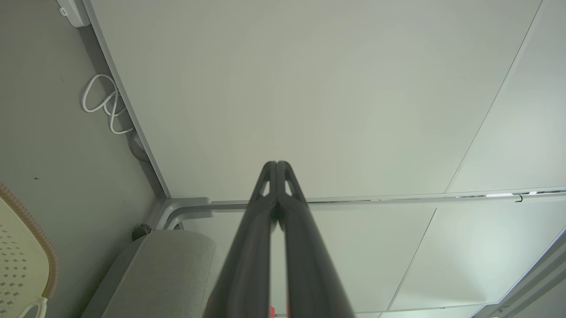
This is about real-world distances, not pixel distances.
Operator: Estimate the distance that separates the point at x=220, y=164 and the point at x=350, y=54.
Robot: They're about 56.8 centimeters apart.
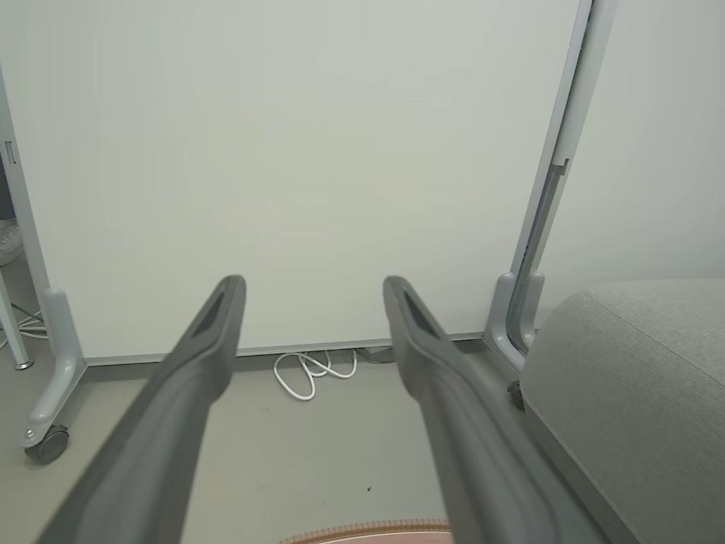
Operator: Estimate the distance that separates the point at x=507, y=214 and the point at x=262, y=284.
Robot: They're about 54.1 centimeters apart.
